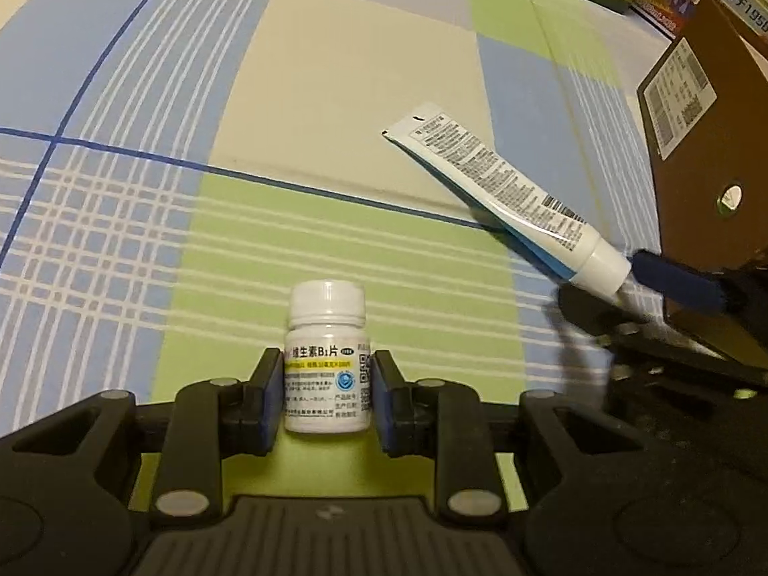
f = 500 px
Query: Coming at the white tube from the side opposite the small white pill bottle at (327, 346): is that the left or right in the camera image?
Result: right
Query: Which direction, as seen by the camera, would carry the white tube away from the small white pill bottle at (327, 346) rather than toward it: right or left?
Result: right
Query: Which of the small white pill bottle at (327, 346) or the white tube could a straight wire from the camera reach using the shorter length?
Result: the small white pill bottle
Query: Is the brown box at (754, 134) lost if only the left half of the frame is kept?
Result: yes
